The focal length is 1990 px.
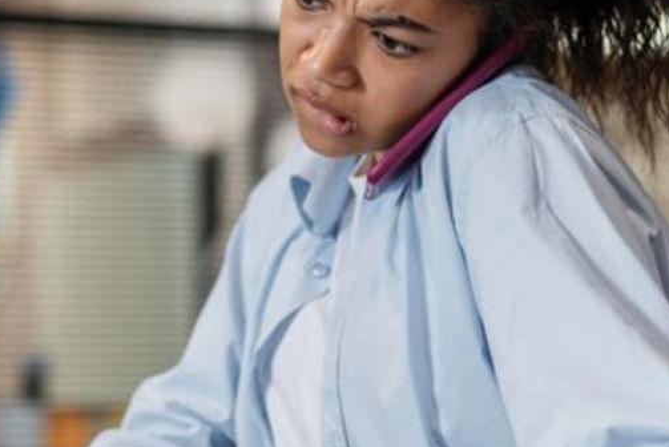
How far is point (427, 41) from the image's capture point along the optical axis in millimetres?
1536

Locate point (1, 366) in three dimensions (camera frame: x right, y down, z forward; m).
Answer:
(-0.84, 0.36, 5.01)

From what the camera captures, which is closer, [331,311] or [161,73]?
[331,311]

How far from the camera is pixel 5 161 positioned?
5024 millimetres

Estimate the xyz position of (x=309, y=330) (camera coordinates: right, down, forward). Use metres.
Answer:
(-0.02, 0.09, 1.67)

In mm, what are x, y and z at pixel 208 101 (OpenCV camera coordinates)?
(-332, -320, 5236)

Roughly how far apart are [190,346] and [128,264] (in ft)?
11.0

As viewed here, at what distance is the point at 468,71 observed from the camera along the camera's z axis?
1.58m

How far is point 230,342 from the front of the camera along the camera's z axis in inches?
71.2

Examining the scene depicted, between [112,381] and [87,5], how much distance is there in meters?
0.98

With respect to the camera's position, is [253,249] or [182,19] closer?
[253,249]

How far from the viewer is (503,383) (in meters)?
1.33

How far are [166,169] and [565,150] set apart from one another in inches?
153

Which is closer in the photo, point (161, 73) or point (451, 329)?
point (451, 329)

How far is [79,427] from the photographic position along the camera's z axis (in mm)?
5100

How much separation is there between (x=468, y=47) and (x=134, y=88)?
3.67 m

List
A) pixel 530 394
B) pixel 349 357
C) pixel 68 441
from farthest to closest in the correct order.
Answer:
pixel 68 441, pixel 349 357, pixel 530 394

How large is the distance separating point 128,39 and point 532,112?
149 inches

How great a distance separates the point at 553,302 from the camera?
130cm

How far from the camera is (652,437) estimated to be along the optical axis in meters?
1.20

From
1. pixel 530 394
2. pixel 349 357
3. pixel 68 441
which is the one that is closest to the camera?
pixel 530 394

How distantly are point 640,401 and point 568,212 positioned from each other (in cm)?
19

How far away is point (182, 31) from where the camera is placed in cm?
520
